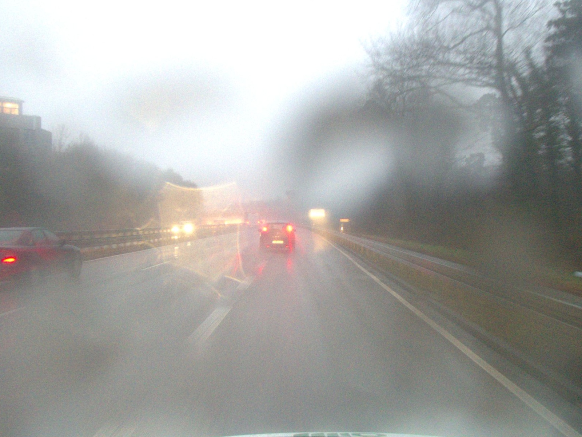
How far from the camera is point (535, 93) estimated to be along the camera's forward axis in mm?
31884

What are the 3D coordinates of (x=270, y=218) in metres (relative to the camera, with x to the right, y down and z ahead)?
(-0.93, 0.00, 26.14)

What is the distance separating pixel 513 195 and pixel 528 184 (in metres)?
1.63

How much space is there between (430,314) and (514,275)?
948 cm

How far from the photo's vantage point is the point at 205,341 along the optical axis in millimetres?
7387

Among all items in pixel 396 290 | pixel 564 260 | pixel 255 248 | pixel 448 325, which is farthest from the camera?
pixel 255 248

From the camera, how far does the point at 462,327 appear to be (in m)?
8.47

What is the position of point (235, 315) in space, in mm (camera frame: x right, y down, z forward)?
(-884, 1483, 9496)

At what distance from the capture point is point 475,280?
13.8 m

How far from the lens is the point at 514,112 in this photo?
3085 cm

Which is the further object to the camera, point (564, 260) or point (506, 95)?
point (506, 95)

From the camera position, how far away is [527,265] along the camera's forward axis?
2026cm

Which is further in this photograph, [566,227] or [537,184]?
[537,184]

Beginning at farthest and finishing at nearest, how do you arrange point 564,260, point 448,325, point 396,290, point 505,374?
point 564,260 > point 396,290 > point 448,325 > point 505,374

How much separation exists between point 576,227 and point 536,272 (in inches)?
139

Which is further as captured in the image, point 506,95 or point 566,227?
point 506,95

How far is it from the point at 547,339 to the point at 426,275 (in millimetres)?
5913

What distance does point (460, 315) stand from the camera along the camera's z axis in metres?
9.36

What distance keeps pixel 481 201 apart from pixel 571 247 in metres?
19.2

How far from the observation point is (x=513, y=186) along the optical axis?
3073 cm

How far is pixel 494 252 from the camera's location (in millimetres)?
26525

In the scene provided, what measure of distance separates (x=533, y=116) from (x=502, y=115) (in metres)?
6.02

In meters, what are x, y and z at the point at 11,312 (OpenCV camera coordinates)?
(-4.83, 1.55, 10.32)
